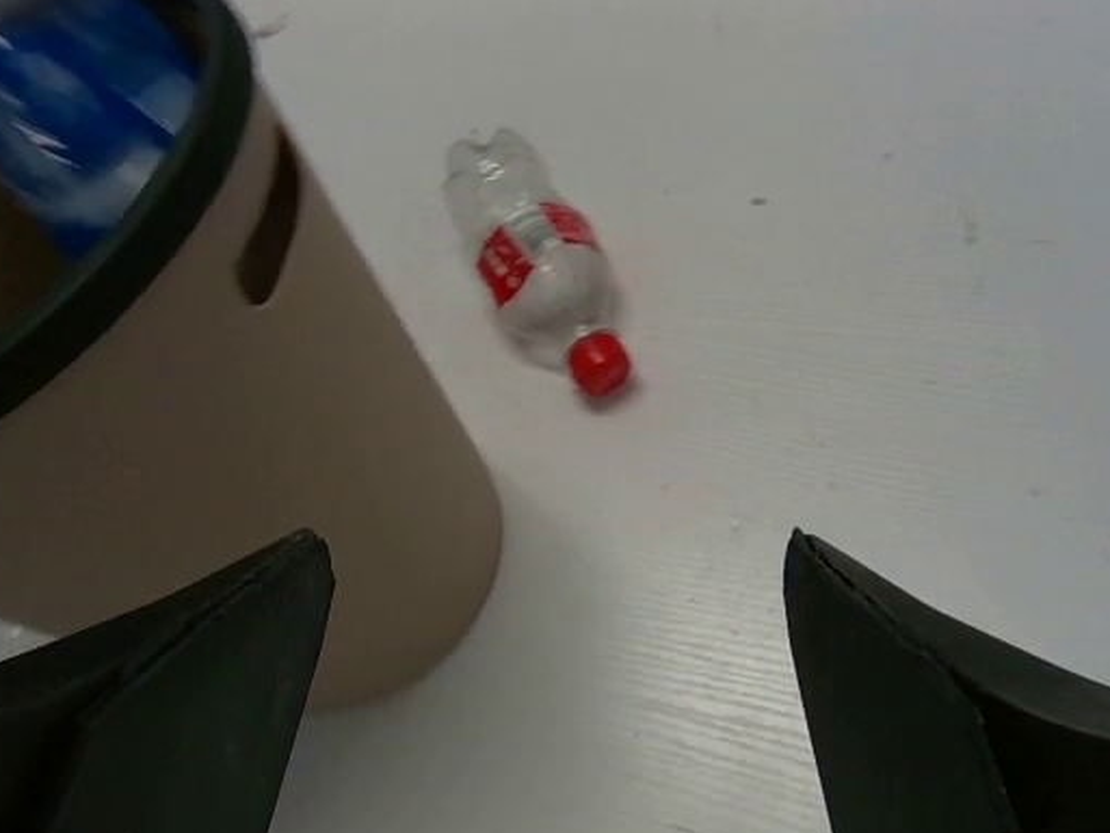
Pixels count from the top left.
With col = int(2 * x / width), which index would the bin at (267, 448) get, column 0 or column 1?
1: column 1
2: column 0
2: column 0

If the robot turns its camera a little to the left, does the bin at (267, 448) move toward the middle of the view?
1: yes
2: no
1: yes

